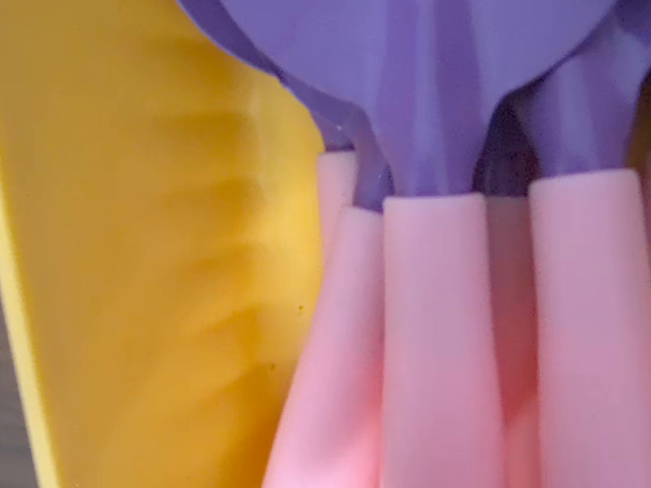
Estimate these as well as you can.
How far is the surface at (173, 127) from where the picture was taken? Measure in metres. 0.141
Guess how far the surface at (552, 305) is from the lens. Measure in metres. 0.090
What is the depth value of the surface at (538, 277)? Measure in metres. 0.094
Which sits in front relative to the camera, the surface at (552, 468) or the surface at (318, 107)? surface at (552, 468)
The surface at (174, 399) further away than the surface at (356, 105)? yes
